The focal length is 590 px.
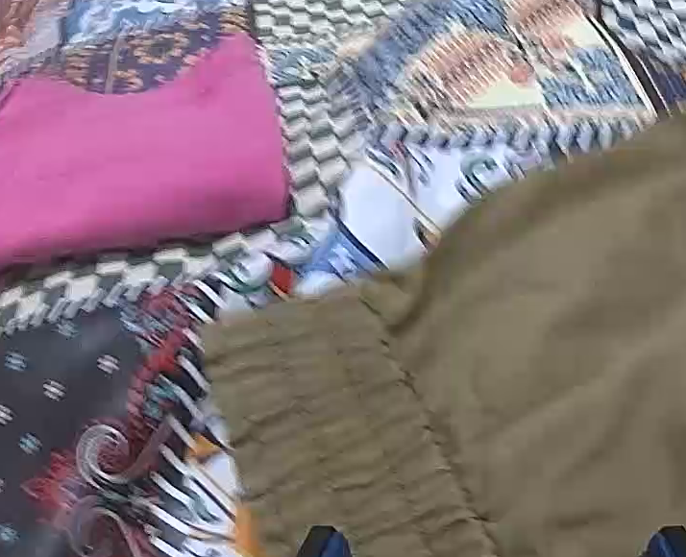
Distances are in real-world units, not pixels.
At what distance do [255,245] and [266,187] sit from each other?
2.8 centimetres

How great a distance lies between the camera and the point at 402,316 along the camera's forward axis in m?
0.161

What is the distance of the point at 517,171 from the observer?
0.248 metres

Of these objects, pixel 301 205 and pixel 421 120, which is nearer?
pixel 421 120

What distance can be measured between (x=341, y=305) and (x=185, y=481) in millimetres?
84

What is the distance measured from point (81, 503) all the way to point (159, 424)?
0.039 metres

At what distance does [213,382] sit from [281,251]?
0.095m

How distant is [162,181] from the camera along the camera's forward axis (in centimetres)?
27.8

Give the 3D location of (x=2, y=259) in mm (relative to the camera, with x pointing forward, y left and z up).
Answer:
(264, 175, 18)

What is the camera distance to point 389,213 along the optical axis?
0.765 feet

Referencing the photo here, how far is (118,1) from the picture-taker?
47.9 centimetres

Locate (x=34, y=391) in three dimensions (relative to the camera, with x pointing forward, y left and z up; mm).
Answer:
(186, 111, -33)

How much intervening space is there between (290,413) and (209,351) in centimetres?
3.3

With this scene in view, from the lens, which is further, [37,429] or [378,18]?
[378,18]

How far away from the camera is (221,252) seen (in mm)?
280

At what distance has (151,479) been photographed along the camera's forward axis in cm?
18.2

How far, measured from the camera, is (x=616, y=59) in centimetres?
28.4

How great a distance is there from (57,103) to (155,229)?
0.492 feet

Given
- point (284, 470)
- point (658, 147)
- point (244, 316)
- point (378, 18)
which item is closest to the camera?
point (284, 470)

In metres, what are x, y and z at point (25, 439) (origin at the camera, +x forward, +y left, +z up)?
(0.175, 0.111, -0.046)

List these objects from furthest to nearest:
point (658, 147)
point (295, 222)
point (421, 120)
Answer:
point (295, 222)
point (421, 120)
point (658, 147)

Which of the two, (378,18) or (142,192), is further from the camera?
(378,18)

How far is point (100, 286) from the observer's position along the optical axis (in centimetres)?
26.5
